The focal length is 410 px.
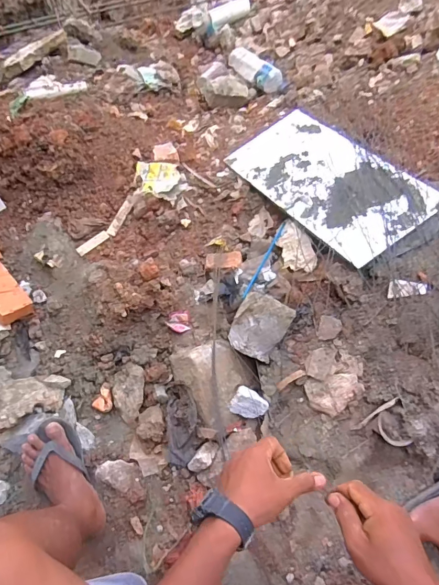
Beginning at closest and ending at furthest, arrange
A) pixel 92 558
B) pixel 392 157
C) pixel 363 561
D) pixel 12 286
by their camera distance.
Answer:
pixel 363 561 → pixel 92 558 → pixel 12 286 → pixel 392 157

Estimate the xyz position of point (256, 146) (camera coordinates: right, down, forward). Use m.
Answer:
(0.095, -0.385, 1.191)

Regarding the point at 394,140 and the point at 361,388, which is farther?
the point at 394,140

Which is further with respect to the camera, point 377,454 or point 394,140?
point 394,140

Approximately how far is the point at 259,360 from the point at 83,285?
45.7 centimetres

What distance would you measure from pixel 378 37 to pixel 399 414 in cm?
123.0

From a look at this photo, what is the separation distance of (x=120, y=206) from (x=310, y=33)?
1058mm

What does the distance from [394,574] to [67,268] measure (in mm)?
889

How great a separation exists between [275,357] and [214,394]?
0.165 metres

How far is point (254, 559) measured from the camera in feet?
2.550

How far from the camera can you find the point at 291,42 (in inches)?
64.80

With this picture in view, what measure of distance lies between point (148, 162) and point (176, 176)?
0.101m

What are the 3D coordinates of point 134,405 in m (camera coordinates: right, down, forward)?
(-0.191, 0.254, 0.862)

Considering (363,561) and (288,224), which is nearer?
(363,561)

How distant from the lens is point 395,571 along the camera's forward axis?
0.392 m

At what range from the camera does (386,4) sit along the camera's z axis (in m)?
1.638

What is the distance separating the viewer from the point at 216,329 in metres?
0.940

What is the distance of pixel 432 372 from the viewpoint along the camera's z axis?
80.5 cm

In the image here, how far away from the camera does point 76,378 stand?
2.894 ft

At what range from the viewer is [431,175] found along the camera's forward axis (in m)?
1.026

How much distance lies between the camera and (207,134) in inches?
52.93

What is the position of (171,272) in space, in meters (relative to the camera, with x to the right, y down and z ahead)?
(-0.120, -0.041, 0.990)

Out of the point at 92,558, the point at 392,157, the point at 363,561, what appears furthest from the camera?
the point at 392,157
